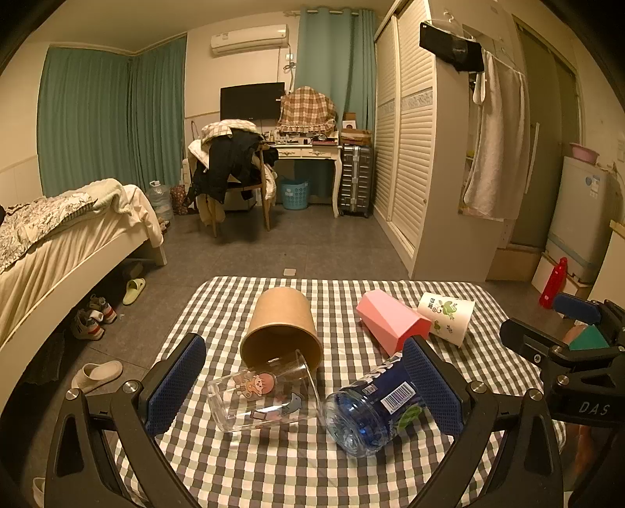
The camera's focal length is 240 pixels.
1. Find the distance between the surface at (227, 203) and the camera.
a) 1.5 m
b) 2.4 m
b)
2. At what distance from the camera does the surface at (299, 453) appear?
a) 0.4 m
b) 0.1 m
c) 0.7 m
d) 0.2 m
d)
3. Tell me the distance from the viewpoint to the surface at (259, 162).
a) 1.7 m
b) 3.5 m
a)
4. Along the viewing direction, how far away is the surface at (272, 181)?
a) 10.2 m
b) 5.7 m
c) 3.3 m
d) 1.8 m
d)
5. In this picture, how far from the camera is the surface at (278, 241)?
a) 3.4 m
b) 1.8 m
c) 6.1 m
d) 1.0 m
b)
